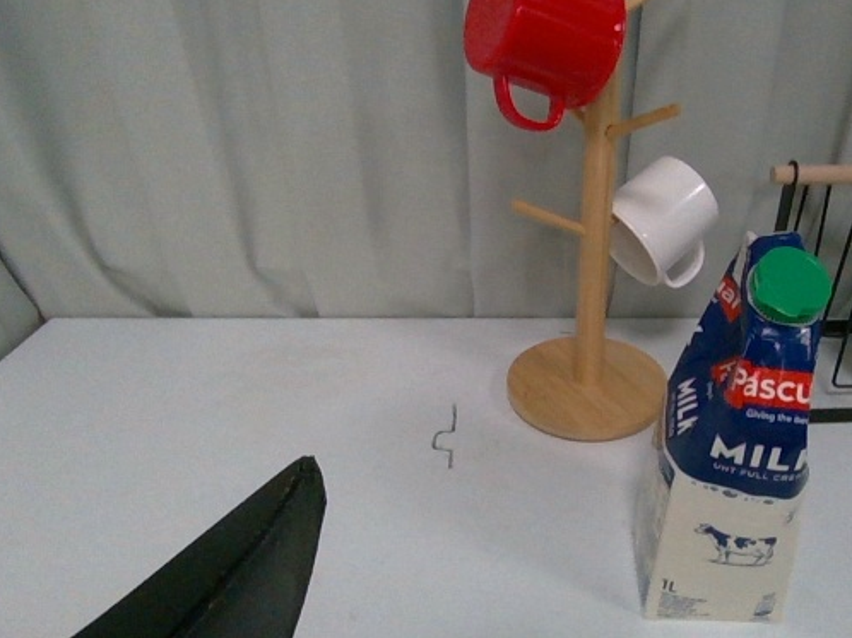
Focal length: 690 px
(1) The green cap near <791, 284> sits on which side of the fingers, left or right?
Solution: The green cap near <791, 284>? right.
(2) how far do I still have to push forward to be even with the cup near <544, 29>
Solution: Looks like 12.3 in.
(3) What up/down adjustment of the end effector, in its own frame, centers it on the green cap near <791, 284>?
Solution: Shift 2.2 in down.
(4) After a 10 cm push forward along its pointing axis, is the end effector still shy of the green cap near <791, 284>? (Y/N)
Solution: Y
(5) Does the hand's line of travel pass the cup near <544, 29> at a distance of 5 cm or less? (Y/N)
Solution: Y
